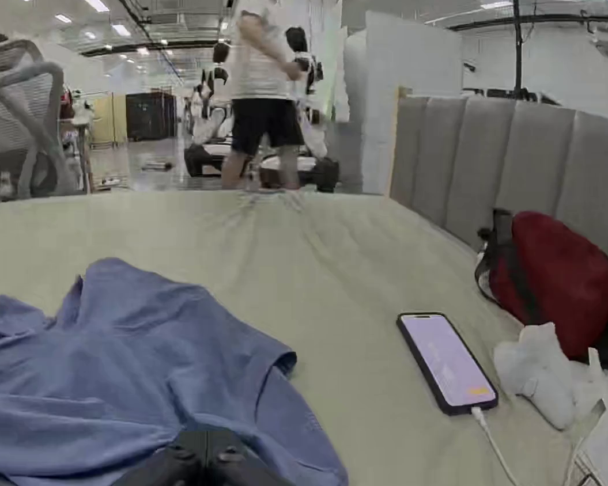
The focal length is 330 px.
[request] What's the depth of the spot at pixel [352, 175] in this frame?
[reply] 10.7 feet
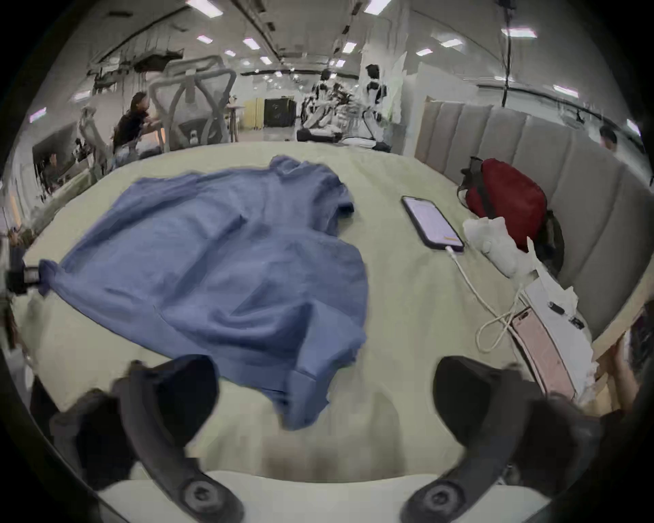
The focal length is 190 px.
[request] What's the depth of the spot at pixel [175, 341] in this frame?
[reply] 0.4 feet
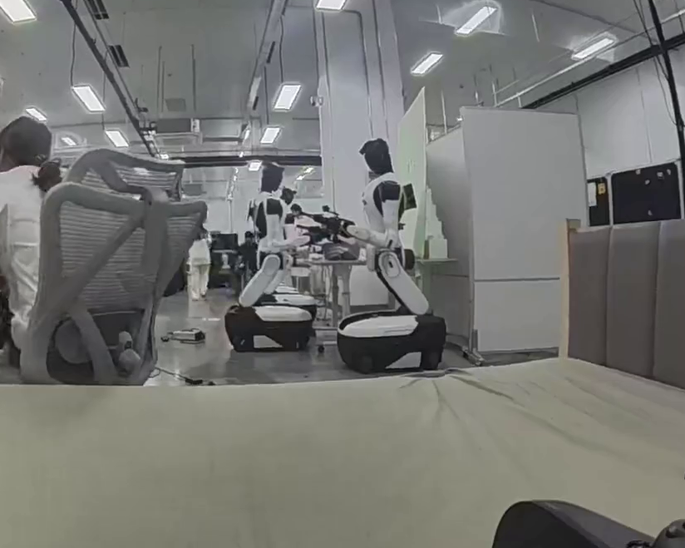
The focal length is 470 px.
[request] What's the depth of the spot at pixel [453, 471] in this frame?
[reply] 2.0 feet
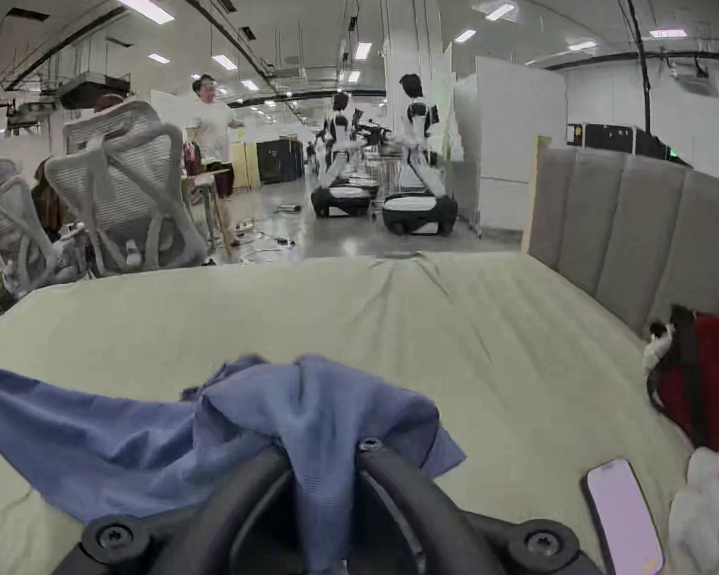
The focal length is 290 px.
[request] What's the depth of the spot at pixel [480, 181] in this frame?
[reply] 8.2 feet
